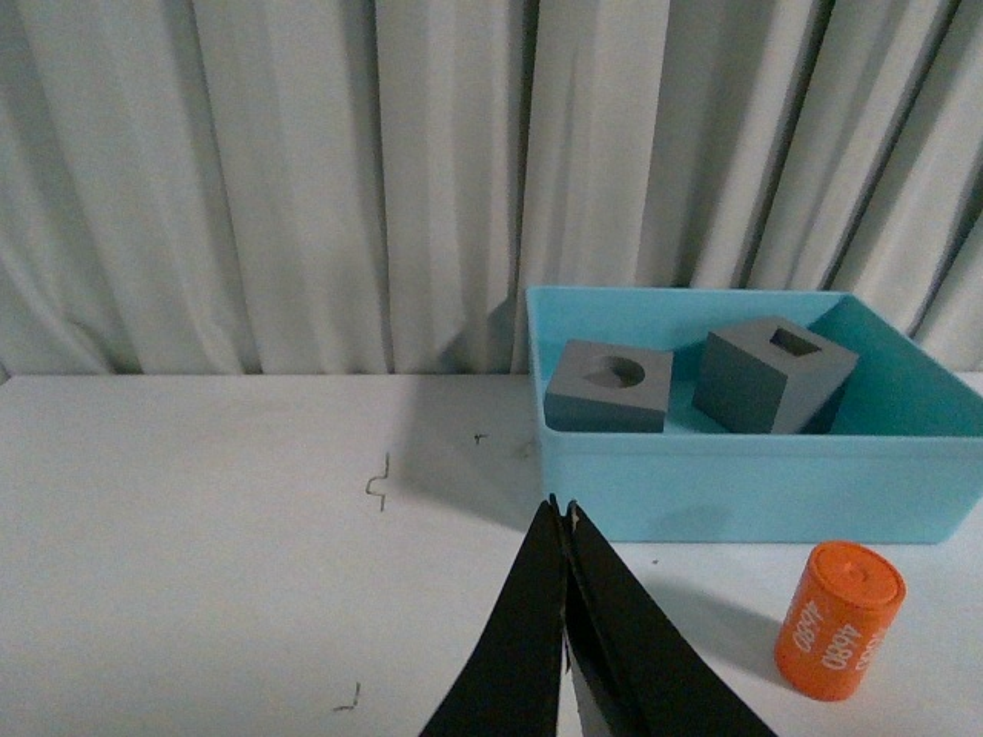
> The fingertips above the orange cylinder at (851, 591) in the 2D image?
Yes.
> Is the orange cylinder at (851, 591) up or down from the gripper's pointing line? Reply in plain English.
In the end effector's frame, pointing straight at the orange cylinder at (851, 591) requires the gripper to move down.
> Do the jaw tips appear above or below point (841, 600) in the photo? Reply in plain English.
In the photo, the jaw tips are above point (841, 600).
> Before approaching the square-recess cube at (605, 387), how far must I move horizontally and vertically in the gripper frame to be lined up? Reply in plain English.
It's 8 cm right and 18 cm down in the gripper's frame.
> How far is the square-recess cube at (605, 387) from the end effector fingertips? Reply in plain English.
39 cm.
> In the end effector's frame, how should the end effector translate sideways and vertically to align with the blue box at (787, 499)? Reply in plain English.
The alignment correction needed for the blue box at (787, 499) in the tool frame is 19 cm right and 21 cm down.
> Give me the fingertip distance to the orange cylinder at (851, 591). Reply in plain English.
I estimate 28 cm.
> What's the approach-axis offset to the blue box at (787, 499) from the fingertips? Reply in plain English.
24 cm in the pointing direction.
